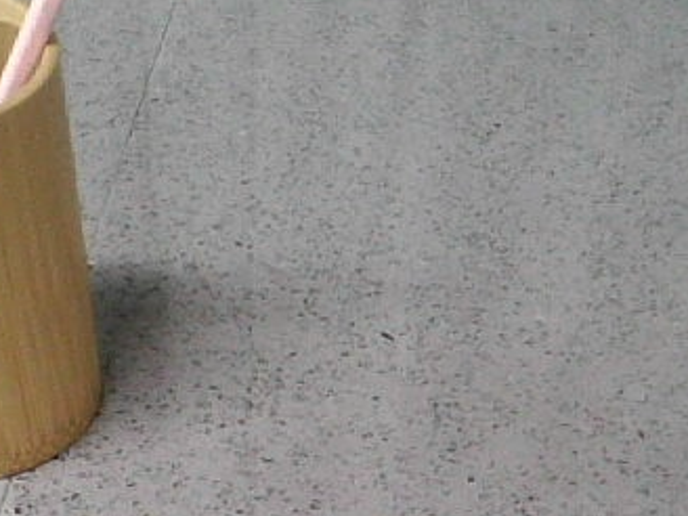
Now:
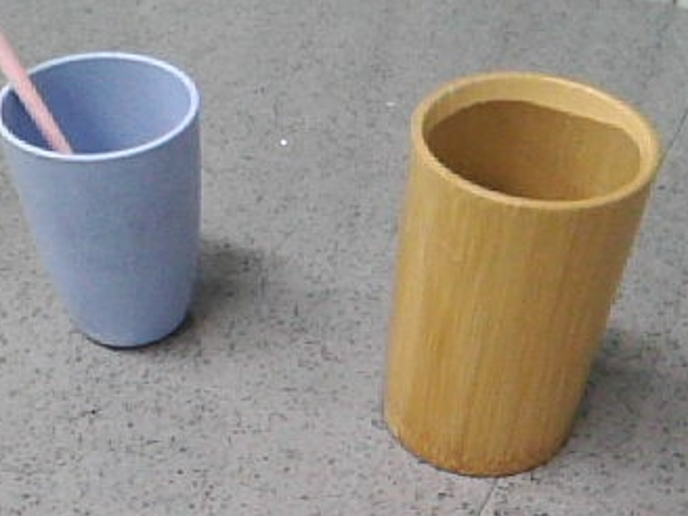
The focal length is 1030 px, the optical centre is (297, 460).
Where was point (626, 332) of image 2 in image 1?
[138, 265]
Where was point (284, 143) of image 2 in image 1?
out of view
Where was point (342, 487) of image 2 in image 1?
out of view
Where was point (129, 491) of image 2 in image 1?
out of view
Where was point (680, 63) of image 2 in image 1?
out of view
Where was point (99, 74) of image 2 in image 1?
out of view
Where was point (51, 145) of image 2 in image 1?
out of view
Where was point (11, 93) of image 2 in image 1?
out of view
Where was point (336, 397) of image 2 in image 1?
out of view
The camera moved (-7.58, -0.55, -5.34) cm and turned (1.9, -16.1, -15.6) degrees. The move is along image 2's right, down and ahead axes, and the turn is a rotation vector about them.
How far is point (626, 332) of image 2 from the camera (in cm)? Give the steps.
Match in image 1: (138, 265)
Lens distortion: small
With the camera's turn undone = (138, 265) rotated by (-1.9, 16.1, 15.6) degrees = (480, 303)
Parallax in x = 480 − 626 = -146 px
Pixels from centre = 480 − 297 = 183 px
Depth = (focal length × move right − pixels from centre × move ahead) / parallax = (1030 × (-7.58) − 183 × (-5.34)) / (-146) = (-7807.4 − (-977.22)) / (-146) = -6830.18 / (-146) = 46.8 cm
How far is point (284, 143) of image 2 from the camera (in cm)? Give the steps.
Match in image 1: out of view, so can't triangulate
Depth ≈ 57.8 cm
